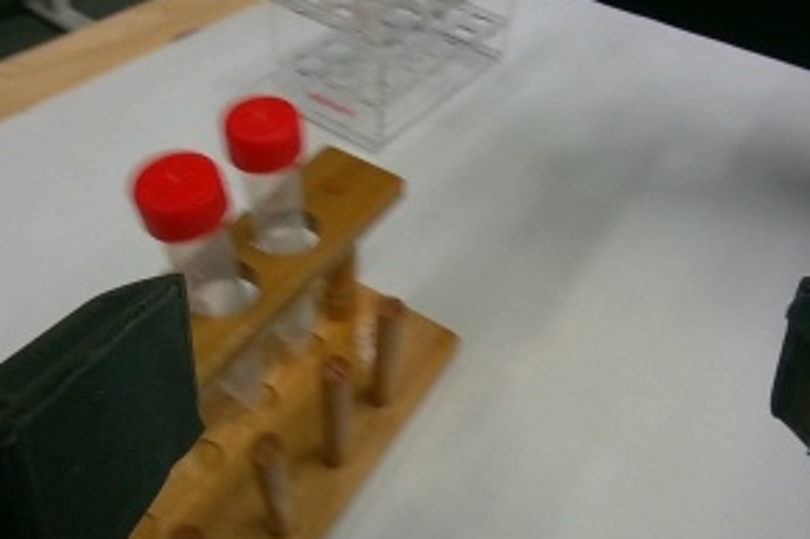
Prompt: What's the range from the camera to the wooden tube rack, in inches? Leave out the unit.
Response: 8.1

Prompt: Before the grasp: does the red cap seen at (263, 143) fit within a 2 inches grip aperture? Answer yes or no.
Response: Yes

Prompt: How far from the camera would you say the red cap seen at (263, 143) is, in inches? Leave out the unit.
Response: 6.0

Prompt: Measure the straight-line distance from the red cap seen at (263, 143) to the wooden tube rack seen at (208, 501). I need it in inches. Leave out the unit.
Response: 5.0

